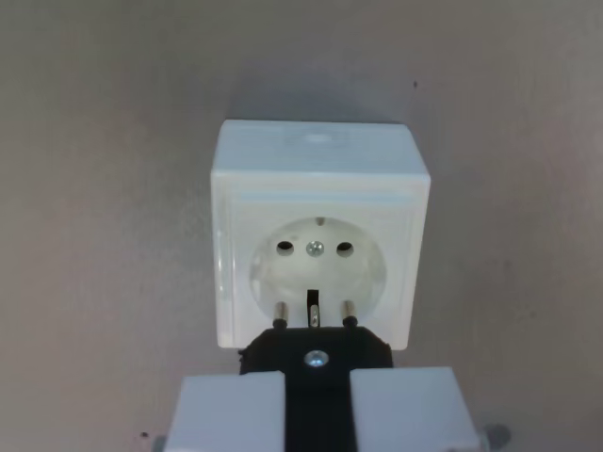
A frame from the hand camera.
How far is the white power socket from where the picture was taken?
About 152 millimeters from the camera.
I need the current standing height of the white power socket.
Its top is 52 millimeters up.
